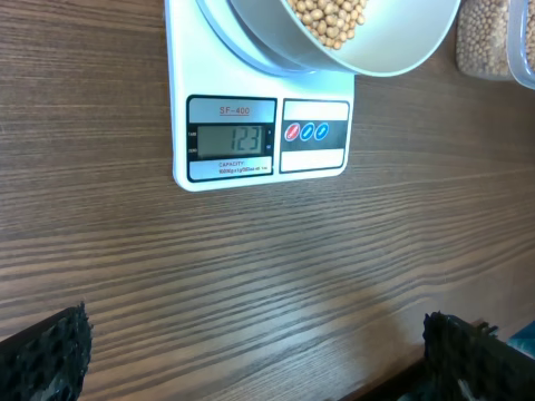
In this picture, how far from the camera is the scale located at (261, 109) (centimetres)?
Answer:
25.1
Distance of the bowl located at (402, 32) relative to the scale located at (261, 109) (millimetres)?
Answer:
105
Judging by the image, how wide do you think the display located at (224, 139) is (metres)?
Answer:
0.019
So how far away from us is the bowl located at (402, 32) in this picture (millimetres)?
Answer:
235
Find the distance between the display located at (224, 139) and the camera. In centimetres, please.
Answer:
24.1
